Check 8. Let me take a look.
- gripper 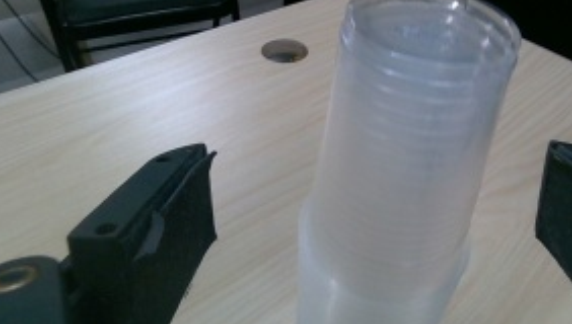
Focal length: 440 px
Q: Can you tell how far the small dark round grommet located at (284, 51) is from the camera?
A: 46.2cm from the camera.
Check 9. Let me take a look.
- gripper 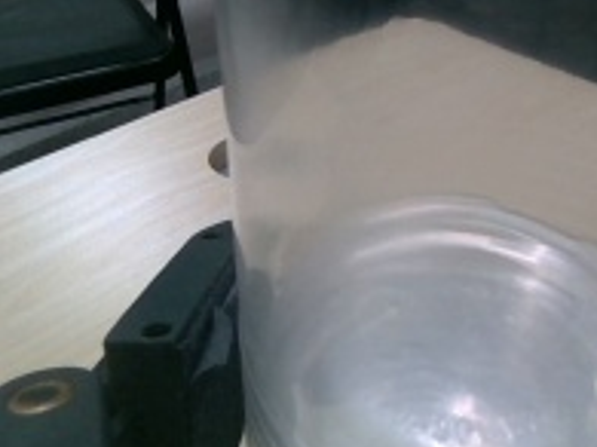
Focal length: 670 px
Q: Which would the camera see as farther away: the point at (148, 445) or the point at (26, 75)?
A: The point at (26, 75) is further away.
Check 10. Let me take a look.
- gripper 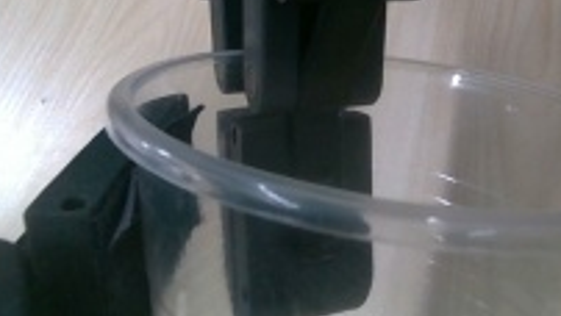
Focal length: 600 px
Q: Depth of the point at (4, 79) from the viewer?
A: Its depth is about 29.7cm.
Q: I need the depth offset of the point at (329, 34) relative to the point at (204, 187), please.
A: Looks like 2.3cm.
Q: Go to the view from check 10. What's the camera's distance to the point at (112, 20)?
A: Its depth is about 28.9cm.
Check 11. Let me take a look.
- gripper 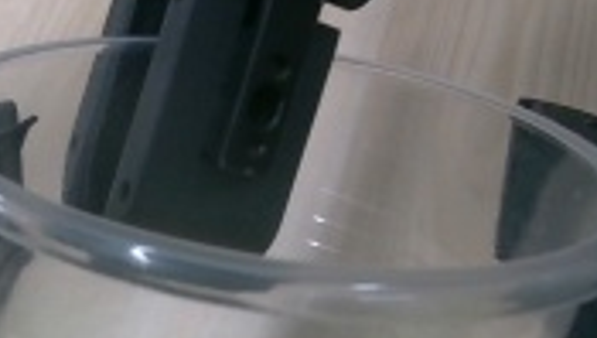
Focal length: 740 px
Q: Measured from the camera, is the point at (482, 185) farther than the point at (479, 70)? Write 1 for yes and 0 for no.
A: 0
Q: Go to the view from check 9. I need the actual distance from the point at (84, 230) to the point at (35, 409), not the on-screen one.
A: Somewhere around 32.1cm.
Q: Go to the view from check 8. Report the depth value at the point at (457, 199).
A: It's roughly 13.7cm from the lens.
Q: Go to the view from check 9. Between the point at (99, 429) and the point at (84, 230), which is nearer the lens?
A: the point at (99, 429)
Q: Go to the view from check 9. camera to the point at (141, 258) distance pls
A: Around 35.8cm.
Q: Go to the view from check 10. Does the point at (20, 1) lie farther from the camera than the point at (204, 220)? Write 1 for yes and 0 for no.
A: 1
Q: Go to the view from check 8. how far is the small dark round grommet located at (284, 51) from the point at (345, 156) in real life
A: The distance is about 34.5cm.
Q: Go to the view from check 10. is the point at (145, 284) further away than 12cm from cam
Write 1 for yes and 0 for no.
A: 0
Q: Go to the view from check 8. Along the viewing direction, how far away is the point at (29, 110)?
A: Its depth is about 38.8cm.
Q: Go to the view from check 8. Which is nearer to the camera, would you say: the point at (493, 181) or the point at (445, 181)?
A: The nearer one is the point at (445, 181).
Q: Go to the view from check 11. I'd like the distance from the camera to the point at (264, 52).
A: Somewhere near 9.4cm.
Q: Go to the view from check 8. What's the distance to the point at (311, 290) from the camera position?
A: Its depth is about 18.8cm.
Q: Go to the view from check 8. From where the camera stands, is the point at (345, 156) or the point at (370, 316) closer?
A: It looks like the point at (345, 156) is nearer.
